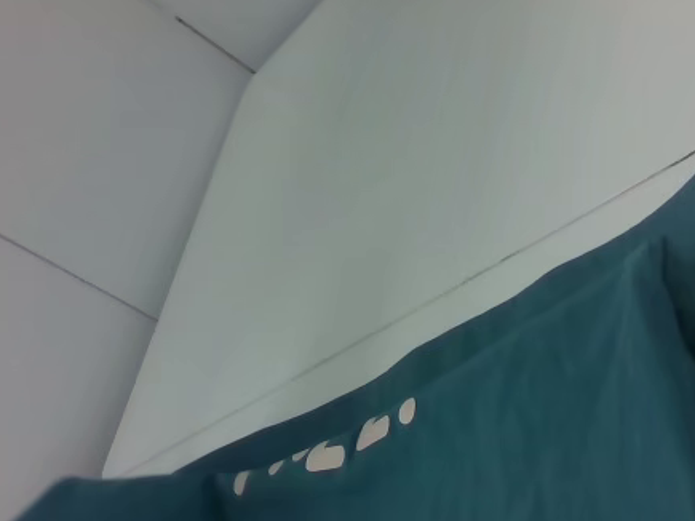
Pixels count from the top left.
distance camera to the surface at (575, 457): 39.5 cm
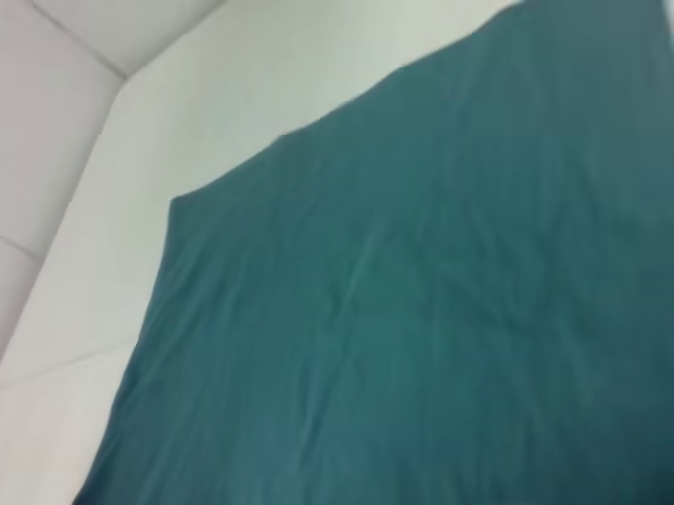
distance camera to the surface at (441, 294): 40.4 cm
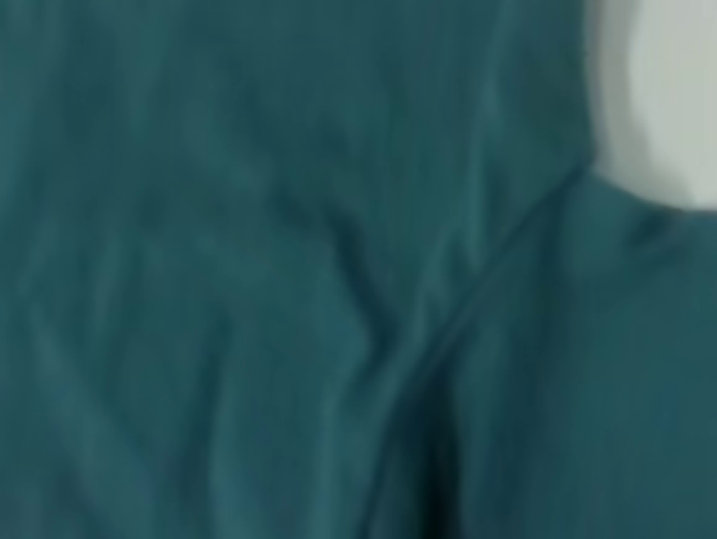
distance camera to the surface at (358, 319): 26.5 cm
